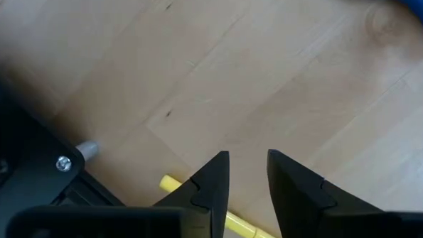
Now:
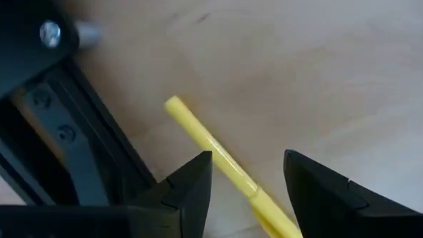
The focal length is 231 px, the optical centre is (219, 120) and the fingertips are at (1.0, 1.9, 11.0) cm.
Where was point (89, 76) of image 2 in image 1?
[99, 178]
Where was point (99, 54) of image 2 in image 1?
[104, 159]
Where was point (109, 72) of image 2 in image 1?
[114, 170]
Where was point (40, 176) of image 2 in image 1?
out of view
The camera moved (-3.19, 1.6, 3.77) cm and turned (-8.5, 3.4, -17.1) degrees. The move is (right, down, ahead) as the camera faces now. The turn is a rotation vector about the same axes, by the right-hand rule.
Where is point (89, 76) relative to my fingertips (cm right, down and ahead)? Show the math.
Match in image 1: (99, 178)
Lens distortion: small
With the camera's turn undone = (99, 178) rotated by (8.5, -3.4, 17.1) degrees = (76, 104)
Parallax in y = 104 − 76 = 28 px
Pixels from centre = 104 − 120 = -16 px
Depth = (focal length × move down − pixels from centre × move ahead) ÷ parallax = (231 × 1.6 − (-16) × 3.77) ÷ 28 = (369.6 − (-60.32)) ÷ 28 = 429.92 ÷ 28 = 15.4 cm
Right of the camera = (x − centre x) × depth ÷ focal length = (89 − 219) × 15.4 ÷ 231 = -8.7 cm
Down from the camera = (y − centre y) × depth ÷ focal length = (76 − 120) × 15.4 ÷ 231 = -2.9 cm
From the fingertips = (right, down, depth) − fingertips = (-8.7, -2.9, 15.4) − (1.0, 1.9, 11.0) = (-9.7, -4.8, 4.4) cm
Between the fingers? no
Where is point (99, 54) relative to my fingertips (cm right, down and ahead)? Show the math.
Match in image 1: (104, 159)
Lens distortion: small
With the camera's turn undone = (104, 159) rotated by (8.5, -3.4, 17.1) degrees = (85, 87)
Parallax in y = 87 − 54 = 33 px
Pixels from centre = 87 − 120 = -33 px
Depth = (focal length × move down − pixels from centre × move ahead) ÷ parallax = (231 × 1.6 − (-33) × 3.77) ÷ 33 = (369.6 − (-124.41)) ÷ 33 = 494.01 ÷ 33 = 15.0 cm
Right of the camera = (x − centre x) × depth ÷ focal length = (99 − 219) × 15.0 ÷ 231 = -7.8 cm
Down from the camera = (y − centre y) × depth ÷ focal length = (54 − 120) × 15.0 ÷ 231 = -4.3 cm
From the fingertips = (right, down, depth) − fingertips = (-7.8, -4.3, 15.0) − (1.0, 1.9, 11.0) = (-8.8, -6.2, 4.0) cm
Between the fingers? no
